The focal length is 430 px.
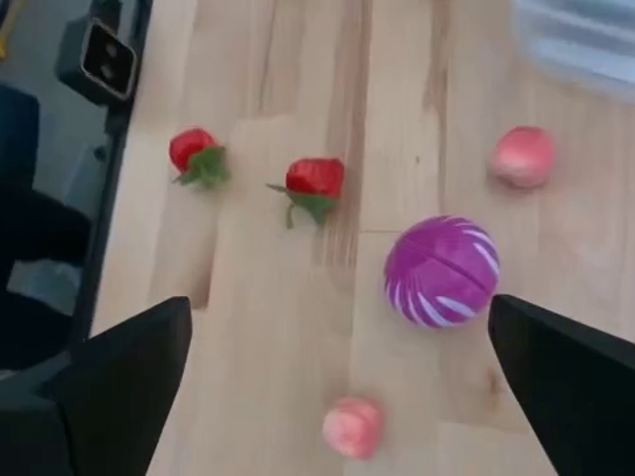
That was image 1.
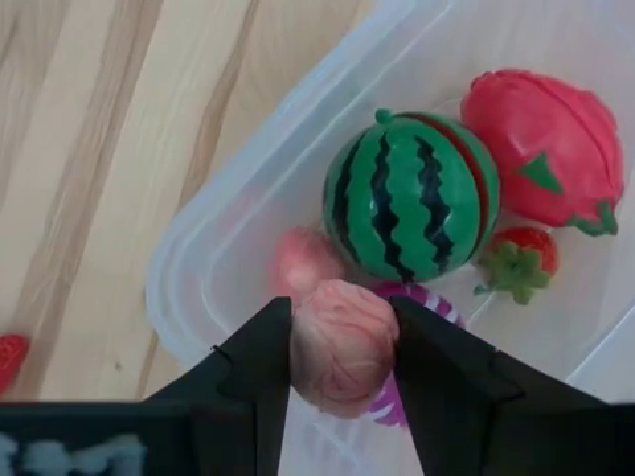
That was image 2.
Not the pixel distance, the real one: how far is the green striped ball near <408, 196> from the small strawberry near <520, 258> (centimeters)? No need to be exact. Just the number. 7
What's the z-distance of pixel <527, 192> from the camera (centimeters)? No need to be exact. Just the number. 16
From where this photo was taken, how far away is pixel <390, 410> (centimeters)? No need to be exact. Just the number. 15
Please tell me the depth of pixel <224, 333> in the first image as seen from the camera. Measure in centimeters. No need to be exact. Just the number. 26
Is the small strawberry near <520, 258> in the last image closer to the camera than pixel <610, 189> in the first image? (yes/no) yes
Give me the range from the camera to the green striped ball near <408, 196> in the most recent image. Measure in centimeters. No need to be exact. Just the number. 14
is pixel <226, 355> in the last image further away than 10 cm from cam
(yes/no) no
